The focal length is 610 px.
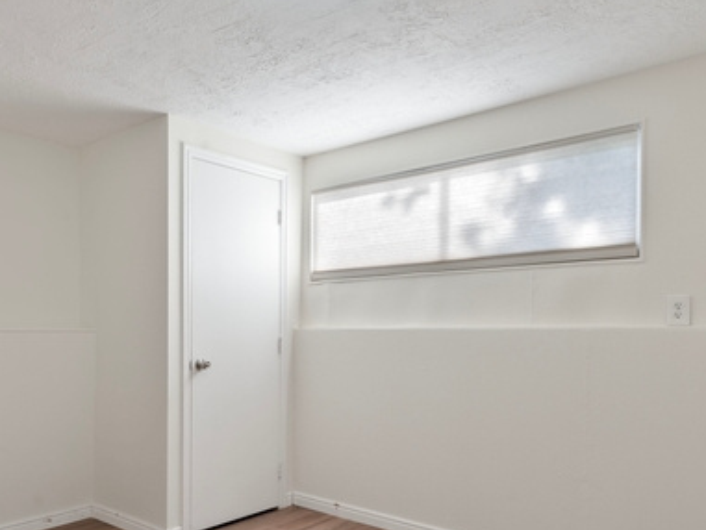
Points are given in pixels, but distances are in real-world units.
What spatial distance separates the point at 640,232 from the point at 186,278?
7.45 ft

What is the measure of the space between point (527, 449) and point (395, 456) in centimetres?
78

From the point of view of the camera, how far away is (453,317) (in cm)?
358

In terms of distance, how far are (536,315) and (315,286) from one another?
1.47m

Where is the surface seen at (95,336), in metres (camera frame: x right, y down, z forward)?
(-1.66, 0.46, 3.73)

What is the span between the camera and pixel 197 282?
3497mm

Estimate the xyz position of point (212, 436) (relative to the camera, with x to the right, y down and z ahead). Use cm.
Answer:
(-84, 102, 349)

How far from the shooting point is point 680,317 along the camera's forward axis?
2.92m

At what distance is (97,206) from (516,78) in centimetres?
251

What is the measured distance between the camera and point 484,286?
3499 millimetres

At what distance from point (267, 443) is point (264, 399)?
30 centimetres

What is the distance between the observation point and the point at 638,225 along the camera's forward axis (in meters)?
3.08

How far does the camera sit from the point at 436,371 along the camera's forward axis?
3.51 meters

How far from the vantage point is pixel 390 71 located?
3.00m

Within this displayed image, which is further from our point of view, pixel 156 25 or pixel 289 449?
pixel 289 449

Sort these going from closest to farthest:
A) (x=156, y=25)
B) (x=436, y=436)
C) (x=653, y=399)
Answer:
(x=156, y=25), (x=653, y=399), (x=436, y=436)

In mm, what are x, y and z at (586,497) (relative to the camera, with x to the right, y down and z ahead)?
(1092, 1115, 3018)

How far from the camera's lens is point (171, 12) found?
2350 mm

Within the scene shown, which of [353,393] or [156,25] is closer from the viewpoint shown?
[156,25]

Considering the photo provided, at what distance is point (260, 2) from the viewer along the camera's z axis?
234 centimetres

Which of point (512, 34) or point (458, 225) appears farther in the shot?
point (458, 225)

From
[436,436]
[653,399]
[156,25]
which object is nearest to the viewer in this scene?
[156,25]

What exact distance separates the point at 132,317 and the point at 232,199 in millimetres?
944
